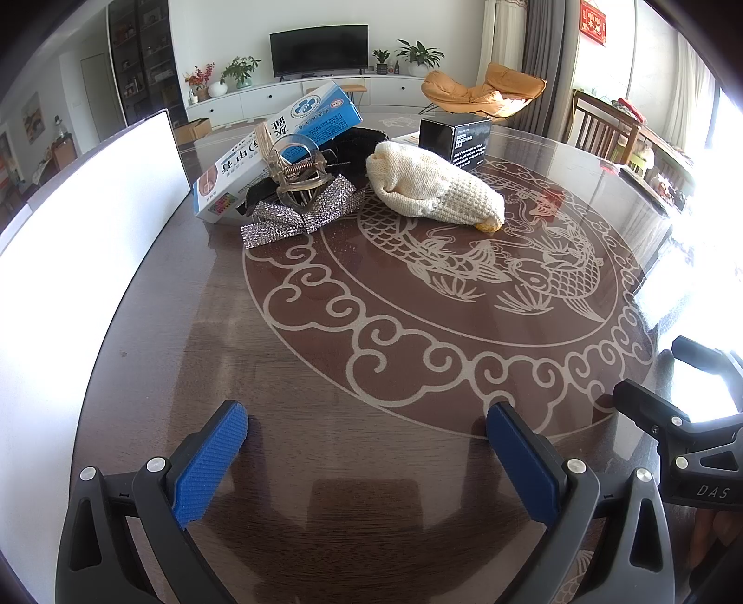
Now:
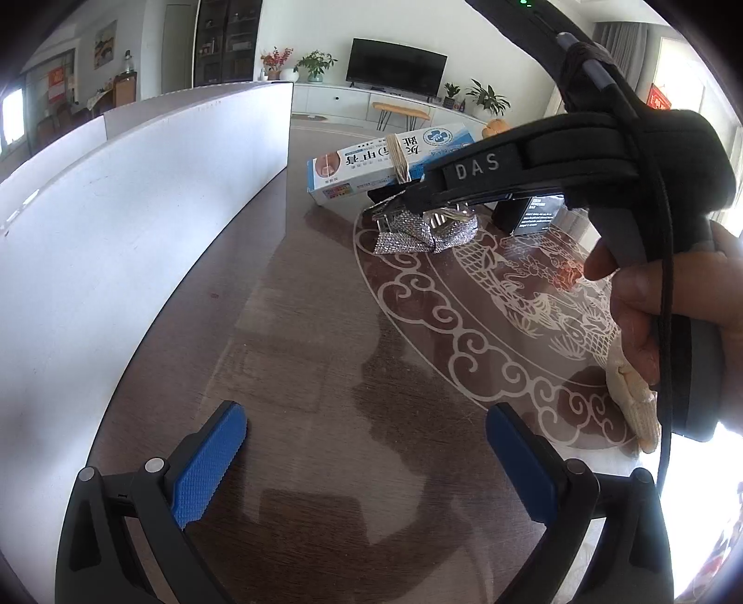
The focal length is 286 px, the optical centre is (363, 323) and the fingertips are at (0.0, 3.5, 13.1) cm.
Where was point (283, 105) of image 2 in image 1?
[163, 136]
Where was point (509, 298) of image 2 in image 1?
[434, 260]
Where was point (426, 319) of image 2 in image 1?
[317, 320]
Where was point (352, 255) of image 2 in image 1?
[241, 268]
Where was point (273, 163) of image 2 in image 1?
[172, 193]
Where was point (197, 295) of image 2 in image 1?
[113, 356]
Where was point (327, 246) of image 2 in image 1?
[221, 266]
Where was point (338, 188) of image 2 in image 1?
[221, 201]
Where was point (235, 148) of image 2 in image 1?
[122, 197]
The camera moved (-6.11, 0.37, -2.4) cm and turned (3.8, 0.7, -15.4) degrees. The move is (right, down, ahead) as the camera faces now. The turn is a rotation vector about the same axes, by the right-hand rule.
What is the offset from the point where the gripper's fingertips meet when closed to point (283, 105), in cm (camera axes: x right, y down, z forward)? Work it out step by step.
Match in image 1: (163, 136)
Lens distortion: too large to triangulate
Depth: about 20.5 cm
Right of the camera: about -7.6 cm
Down from the camera: about -20.5 cm
Offset = (right, down, depth) - fingertips = (-7.6, -20.5, 20.5) - (0.0, 3.5, 13.1) = (-7.6, -24.0, 7.4) cm
Is that point where the fingertips would close? no
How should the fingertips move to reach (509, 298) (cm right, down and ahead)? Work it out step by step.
Match in image 1: (434, 260)
Lens distortion: too large to triangulate
Depth: about 19.3 cm
Right of the camera: about 10.9 cm
Down from the camera: about -1.8 cm
Offset = (right, down, depth) - fingertips = (10.9, -1.8, 19.3) - (0.0, 3.5, 13.1) = (10.9, -5.3, 6.2) cm
Is that point where the fingertips would close? no
